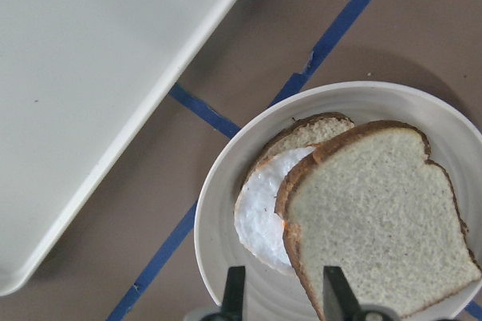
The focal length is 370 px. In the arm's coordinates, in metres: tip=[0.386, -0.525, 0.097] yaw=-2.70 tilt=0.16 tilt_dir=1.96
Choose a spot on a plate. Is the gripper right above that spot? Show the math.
Plate: pixel (281, 315)
Going straight down, the gripper lands at: (277, 221)
Gap right in the image: about 0.004 m
Gap up in the image: about -0.083 m
Image right, in the arm's axes = (cos(yaw), sin(yaw)) = (cos(-2.70), sin(-2.70)) = (-0.904, -0.427)
Image up, in the arm's axes = (-sin(yaw), cos(yaw)) = (0.427, -0.904)
Move = gap right * image right + gap up * image up = 0.004 * (-0.904, -0.427) + (-0.083) * (0.427, -0.904) = (-0.039, 0.073) m
Goal = tip + move = (0.386, -0.525) + (-0.039, 0.073) = (0.347, -0.452) m
Length of the move = sqrt((-0.039)^2 + 0.073^2) = 0.083 m
Lined up (within 0.02 m)? 0.083 >= 0.02, so no
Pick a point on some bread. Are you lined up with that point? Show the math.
Bread: pixel (365, 204)
Going straight down, the gripper lands at: (277, 221)
Gap right in the image: about 0.050 m
Gap up in the image: about 0.015 m
Image right, in the arm's axes = (cos(yaw), sin(yaw)) = (cos(-2.70), sin(-2.70)) = (-0.904, -0.427)
Image up, in the arm's axes = (-sin(yaw), cos(yaw)) = (0.427, -0.904)
Move = gap right * image right + gap up * image up = 0.050 * (-0.904, -0.427) + 0.015 * (0.427, -0.904) = (-0.039, -0.035) m
Goal = tip + move = (0.386, -0.525) + (-0.039, -0.035) = (0.347, -0.560) m
Length of the move = sqrt((-0.039)^2 + (-0.035)^2) = 0.052 m
Lined up (within 0.02 m)? 0.052 >= 0.02, so no
